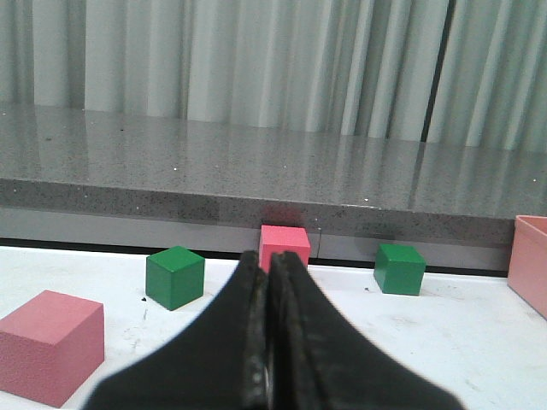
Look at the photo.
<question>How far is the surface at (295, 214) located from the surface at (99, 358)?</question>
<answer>29.7 centimeters</answer>
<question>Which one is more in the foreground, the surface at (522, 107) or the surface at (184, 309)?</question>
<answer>the surface at (184, 309)</answer>
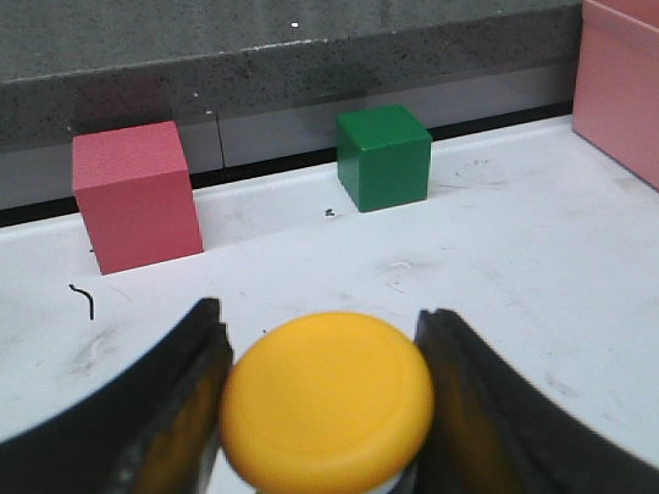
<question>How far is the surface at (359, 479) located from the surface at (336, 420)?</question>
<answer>1.0 centimeters</answer>
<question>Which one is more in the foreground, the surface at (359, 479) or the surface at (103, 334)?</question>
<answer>the surface at (359, 479)</answer>
